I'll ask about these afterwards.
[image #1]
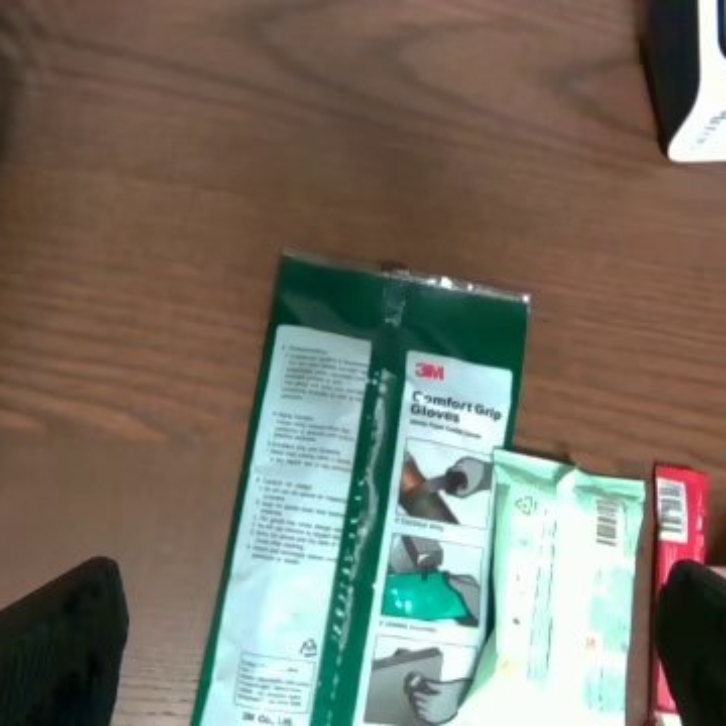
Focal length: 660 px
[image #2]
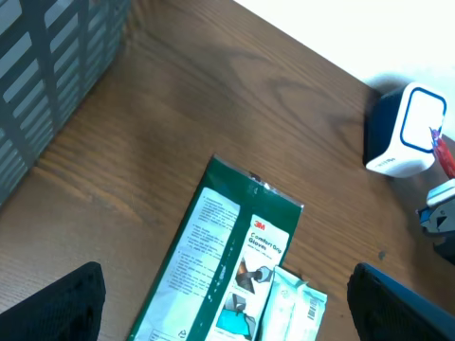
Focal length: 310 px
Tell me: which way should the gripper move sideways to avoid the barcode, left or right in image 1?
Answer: Left.
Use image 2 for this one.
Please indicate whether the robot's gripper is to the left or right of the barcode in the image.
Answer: Left.
